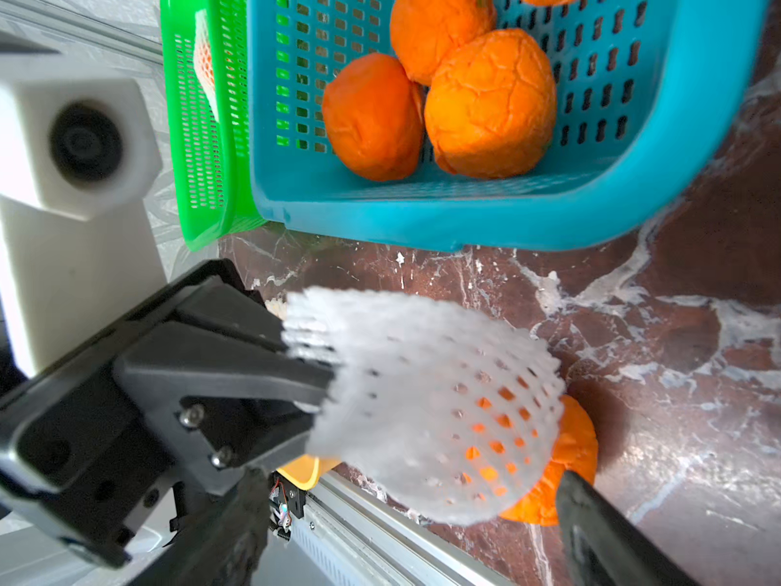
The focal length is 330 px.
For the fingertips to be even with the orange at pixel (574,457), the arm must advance 4.4 centimetres.
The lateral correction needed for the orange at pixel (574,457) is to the right.
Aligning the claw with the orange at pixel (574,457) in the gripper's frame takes 7.7 centimetres right and 4.5 centimetres down.
